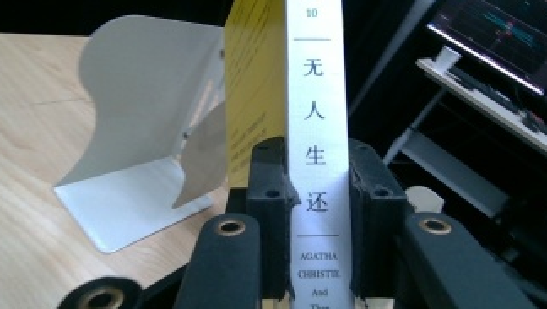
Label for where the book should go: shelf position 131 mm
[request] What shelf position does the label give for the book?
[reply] The label gives a shelf position of 131 mm.
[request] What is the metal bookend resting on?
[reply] The metal bookend is resting on a light wooden surface.
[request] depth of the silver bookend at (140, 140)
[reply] About 38.2 cm
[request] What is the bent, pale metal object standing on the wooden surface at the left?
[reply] A bookend
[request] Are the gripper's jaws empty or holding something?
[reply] The jaws are holding a book.
